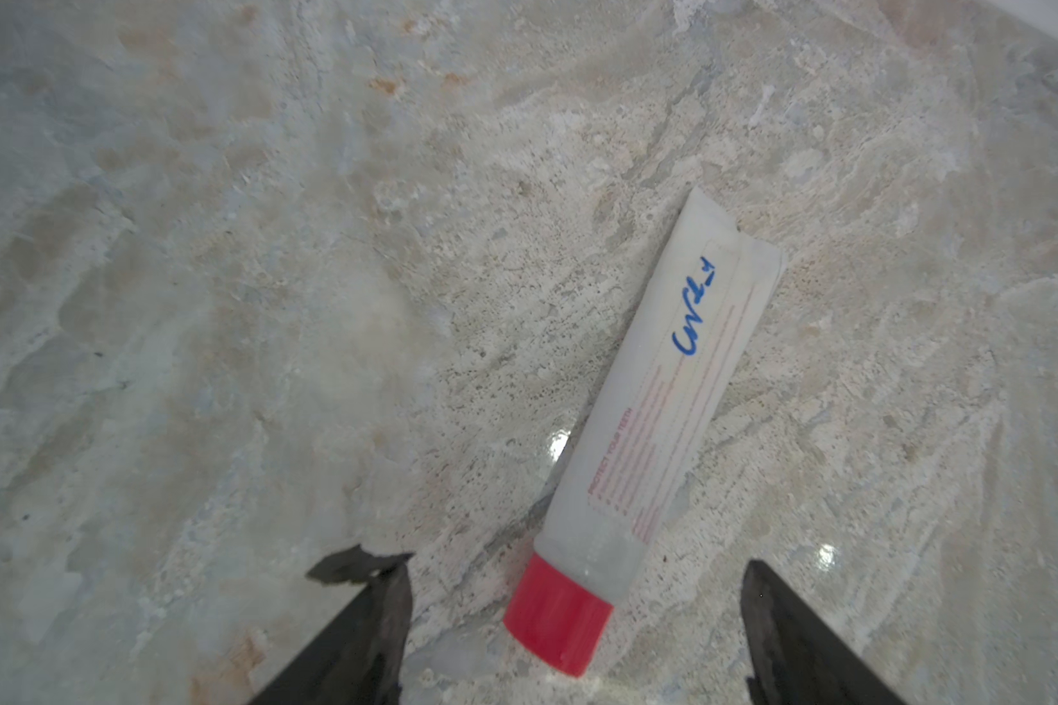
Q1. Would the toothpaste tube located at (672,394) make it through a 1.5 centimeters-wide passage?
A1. Nope.

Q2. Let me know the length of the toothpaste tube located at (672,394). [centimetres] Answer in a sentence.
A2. Taking its longest dimension, the toothpaste tube located at (672,394) measures about 15.0 centimeters.

